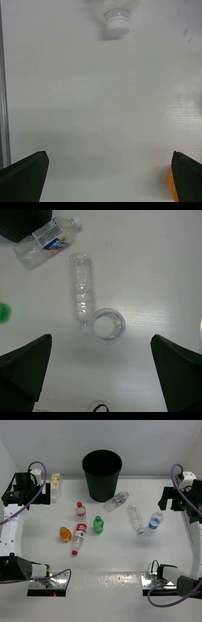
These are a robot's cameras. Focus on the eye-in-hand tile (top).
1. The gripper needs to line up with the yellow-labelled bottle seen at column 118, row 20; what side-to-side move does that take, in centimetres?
right 1.1 cm
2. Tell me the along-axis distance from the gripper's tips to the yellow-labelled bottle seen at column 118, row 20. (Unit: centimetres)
about 28.5 cm
